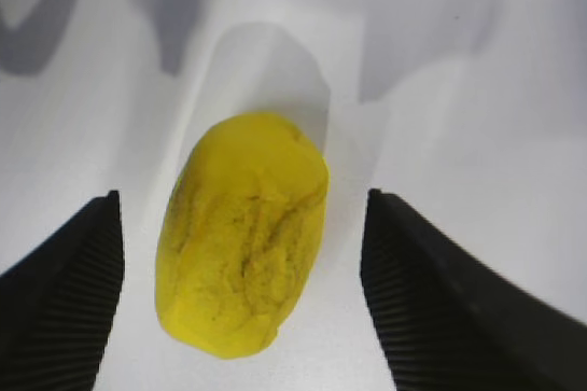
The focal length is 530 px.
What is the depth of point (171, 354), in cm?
19.3
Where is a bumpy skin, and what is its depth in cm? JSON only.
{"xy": [243, 225], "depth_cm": 13.8}
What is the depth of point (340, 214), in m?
0.175
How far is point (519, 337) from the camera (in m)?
0.067
